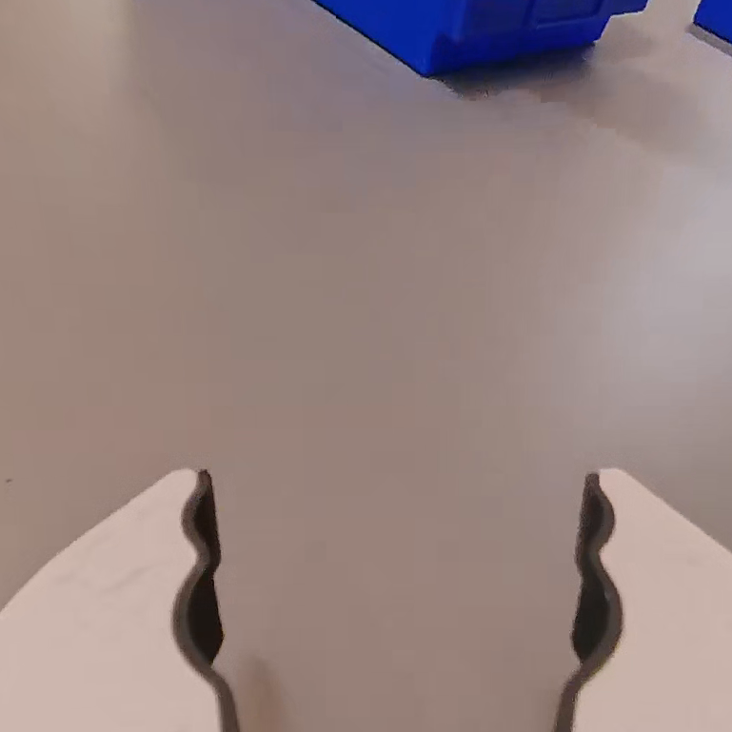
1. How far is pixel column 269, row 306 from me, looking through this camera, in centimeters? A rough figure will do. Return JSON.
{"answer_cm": 29}
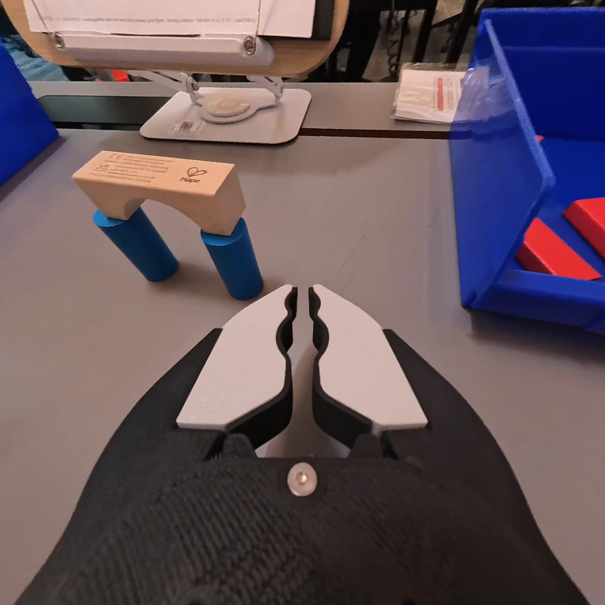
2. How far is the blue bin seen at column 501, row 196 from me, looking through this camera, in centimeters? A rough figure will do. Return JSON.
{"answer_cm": 15}
